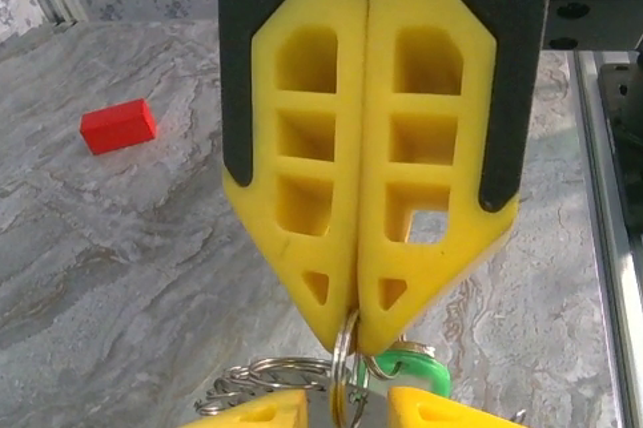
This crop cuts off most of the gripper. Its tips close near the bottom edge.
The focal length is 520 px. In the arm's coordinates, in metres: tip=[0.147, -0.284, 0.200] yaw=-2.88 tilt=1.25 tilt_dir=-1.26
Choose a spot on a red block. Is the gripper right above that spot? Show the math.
Red block: pixel (127, 124)
Spot straight below the gripper: (343, 417)
Error right in the image ≈ -0.221 m
Error up in the image ≈ 0.364 m
Image right, in the arm's axes = (cos(yaw), sin(yaw)) = (cos(-2.88), sin(-2.88)) = (-0.966, -0.259)
Image up, in the arm's axes = (-sin(yaw), cos(yaw)) = (0.259, -0.966)
Move = error right × image right + error up × image up = -0.221 × (-0.966, -0.259) + 0.364 × (0.259, -0.966) = (0.308, -0.294) m
Target = tip + move = (0.147, -0.284) + (0.308, -0.294) = (0.455, -0.578) m
Length of the move = √(0.308² + (-0.294)²) = 0.426 m
Lined up (within 0.02 m)? 0.426 ≥ 0.02, so no
